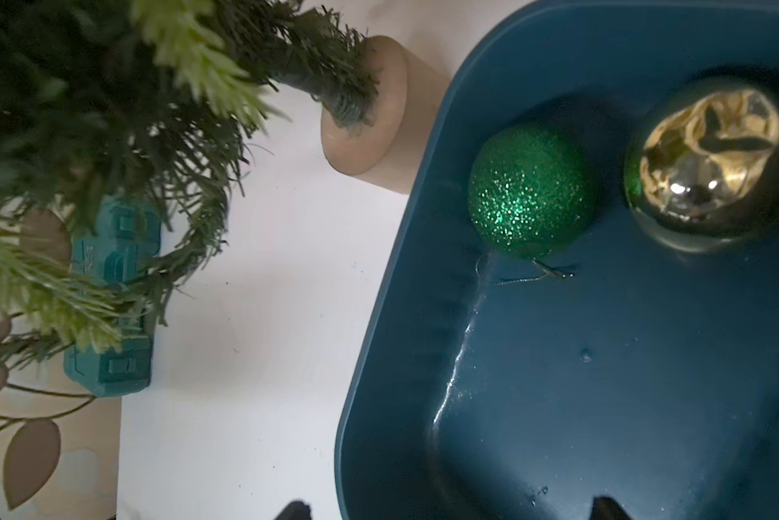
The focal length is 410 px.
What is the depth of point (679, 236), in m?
0.144
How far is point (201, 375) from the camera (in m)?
0.445
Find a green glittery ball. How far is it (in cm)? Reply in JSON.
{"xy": [531, 187], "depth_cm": 17.0}
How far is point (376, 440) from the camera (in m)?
0.232
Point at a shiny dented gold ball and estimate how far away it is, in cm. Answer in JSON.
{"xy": [719, 172], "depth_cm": 13.0}
